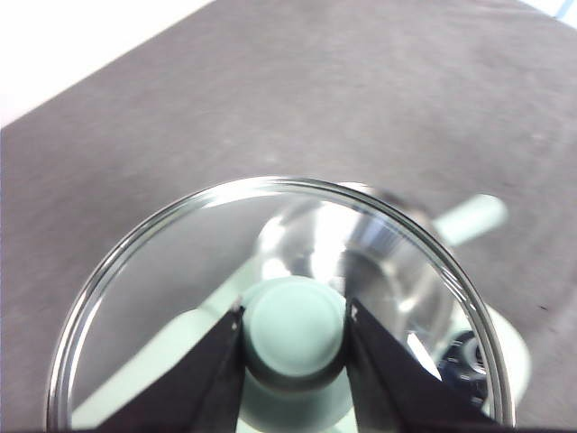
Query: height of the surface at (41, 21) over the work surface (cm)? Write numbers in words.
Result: Ten centimetres
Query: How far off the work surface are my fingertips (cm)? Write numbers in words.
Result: Thirty-one centimetres
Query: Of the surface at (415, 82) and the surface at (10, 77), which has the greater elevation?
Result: The surface at (10, 77)
